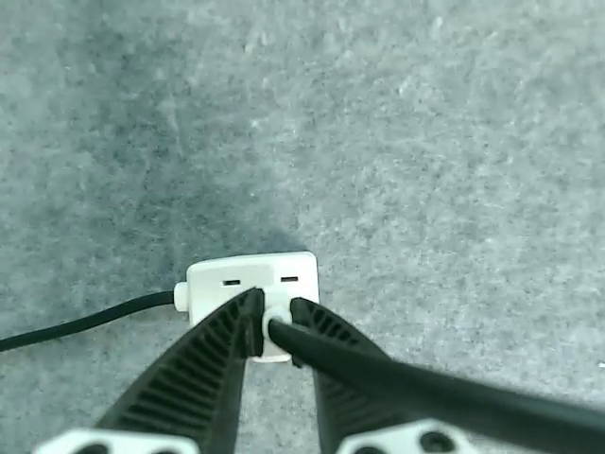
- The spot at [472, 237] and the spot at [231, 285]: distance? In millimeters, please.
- 98 mm
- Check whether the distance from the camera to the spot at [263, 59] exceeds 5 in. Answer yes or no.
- yes
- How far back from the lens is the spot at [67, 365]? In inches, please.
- 7.2 in
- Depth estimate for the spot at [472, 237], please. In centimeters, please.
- 17.3 cm
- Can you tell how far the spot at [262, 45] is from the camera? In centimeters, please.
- 17.7 cm
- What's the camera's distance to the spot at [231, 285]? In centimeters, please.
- 16.1 cm
